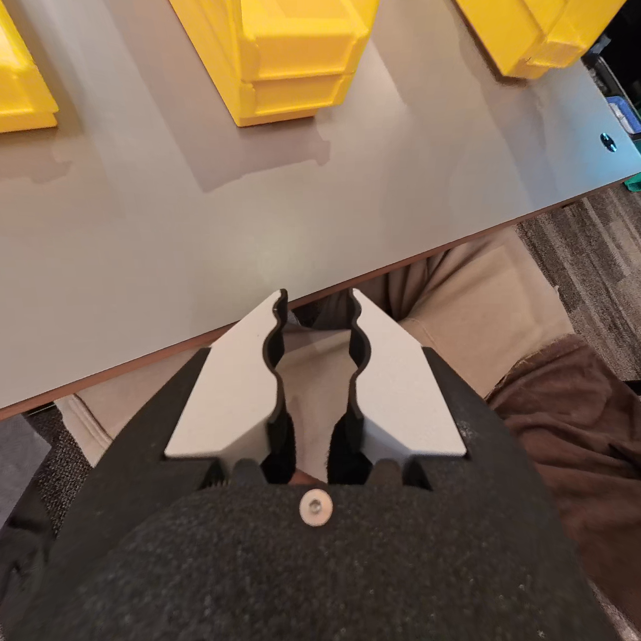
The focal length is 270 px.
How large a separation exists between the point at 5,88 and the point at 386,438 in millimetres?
254

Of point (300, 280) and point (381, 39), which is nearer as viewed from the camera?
point (300, 280)

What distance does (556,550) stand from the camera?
4.8 cm

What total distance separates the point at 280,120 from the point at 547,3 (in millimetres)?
347

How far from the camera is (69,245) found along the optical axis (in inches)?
6.71

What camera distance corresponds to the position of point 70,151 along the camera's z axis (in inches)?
7.25

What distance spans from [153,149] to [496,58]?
0.453 m

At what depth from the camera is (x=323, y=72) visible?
0.197 m

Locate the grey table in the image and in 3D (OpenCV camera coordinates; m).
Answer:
(173, 225), at (-0.105, -0.068, 0.193)

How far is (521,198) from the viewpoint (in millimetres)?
324

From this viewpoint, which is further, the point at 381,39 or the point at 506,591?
the point at 381,39

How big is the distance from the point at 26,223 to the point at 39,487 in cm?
74.7

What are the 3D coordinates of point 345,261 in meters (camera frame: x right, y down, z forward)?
(0.021, -0.050, 0.229)

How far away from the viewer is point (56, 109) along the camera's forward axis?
16.2 centimetres

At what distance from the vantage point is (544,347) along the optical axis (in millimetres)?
320

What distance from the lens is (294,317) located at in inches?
10.77

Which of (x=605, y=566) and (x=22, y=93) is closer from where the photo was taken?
(x=22, y=93)

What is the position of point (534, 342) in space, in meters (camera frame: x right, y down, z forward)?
(0.255, 0.026, 0.320)
